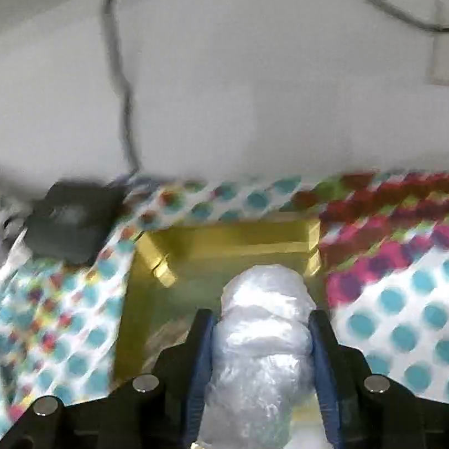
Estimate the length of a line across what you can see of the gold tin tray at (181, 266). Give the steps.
True span ≈ 16.9 cm
Opposite edges: (122, 311), (319, 236)
Apparent span = √((319 - 122)² + (311 - 236)²) = 211 px
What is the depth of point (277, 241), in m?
0.290
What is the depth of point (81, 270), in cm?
32.1
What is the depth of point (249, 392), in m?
0.095
